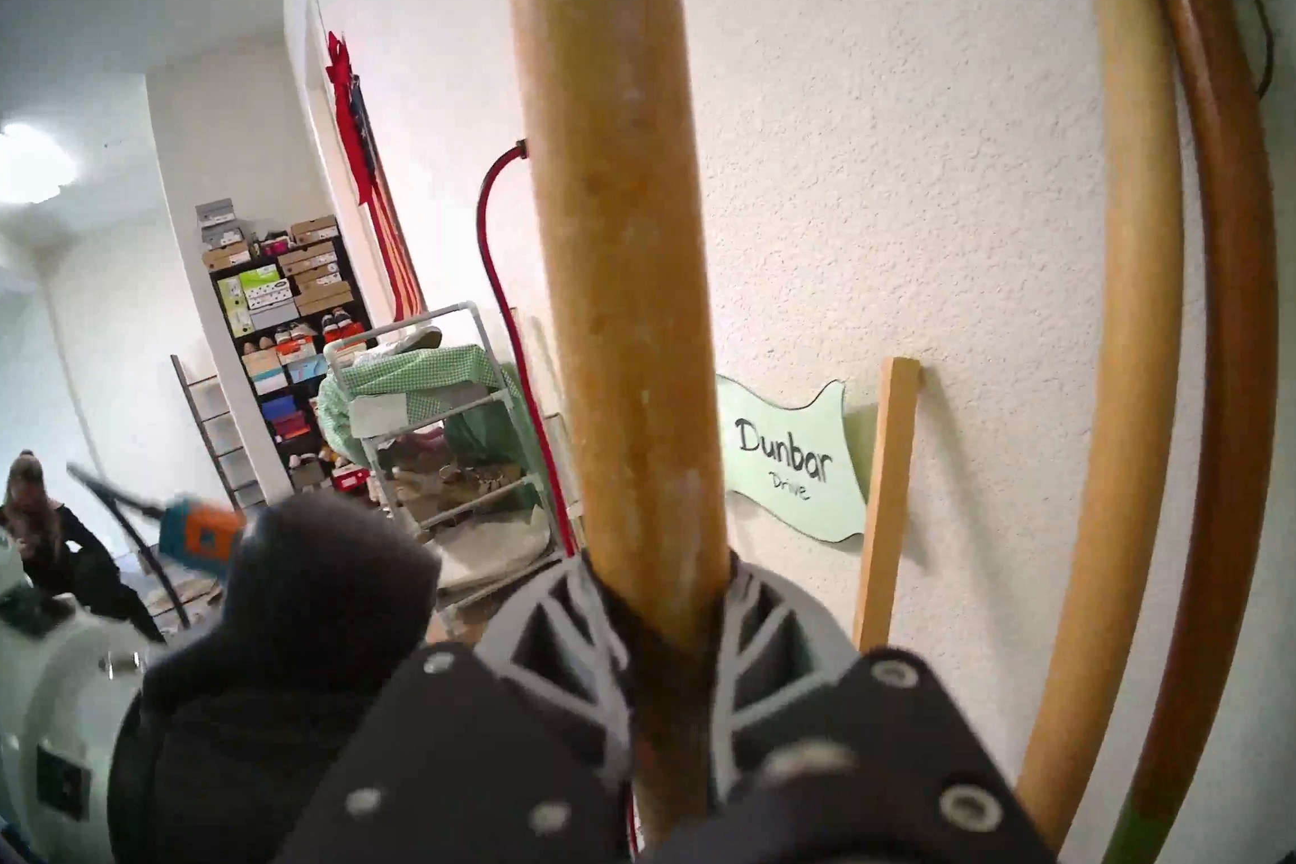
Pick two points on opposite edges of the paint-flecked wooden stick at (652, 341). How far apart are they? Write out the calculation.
True size: about 2.6 cm
Edge pixels: (559, 350), (711, 336)
Size in pixels = sqrt((711 - 559)^2 + (350 - 336)^2) = 153 px
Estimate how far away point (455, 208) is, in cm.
110.4
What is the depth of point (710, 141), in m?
0.466
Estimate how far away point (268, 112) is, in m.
2.898
